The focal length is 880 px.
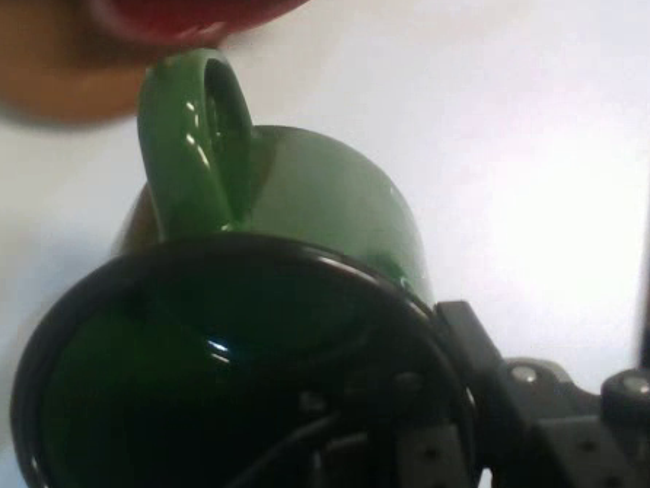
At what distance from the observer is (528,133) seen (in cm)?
39.8

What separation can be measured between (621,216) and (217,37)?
0.19 m

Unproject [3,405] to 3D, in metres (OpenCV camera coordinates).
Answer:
(-0.135, 0.068, 0.370)

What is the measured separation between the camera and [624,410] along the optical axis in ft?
0.46

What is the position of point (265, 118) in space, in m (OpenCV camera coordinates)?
(-0.026, -0.056, 0.387)

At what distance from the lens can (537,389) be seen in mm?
140

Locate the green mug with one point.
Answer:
(303, 225)

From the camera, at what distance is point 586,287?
15.59 inches

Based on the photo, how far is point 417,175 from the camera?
15.45 inches

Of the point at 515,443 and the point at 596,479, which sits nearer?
the point at 596,479

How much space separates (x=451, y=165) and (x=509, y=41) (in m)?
0.06

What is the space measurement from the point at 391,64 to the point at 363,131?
3.3 cm

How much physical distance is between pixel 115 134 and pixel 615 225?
0.733ft

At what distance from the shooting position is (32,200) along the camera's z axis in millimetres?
376

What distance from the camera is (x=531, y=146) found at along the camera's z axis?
0.40 meters

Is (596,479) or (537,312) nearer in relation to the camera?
(596,479)

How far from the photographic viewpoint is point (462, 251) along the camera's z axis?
392 millimetres

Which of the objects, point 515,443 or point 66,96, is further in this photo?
point 66,96
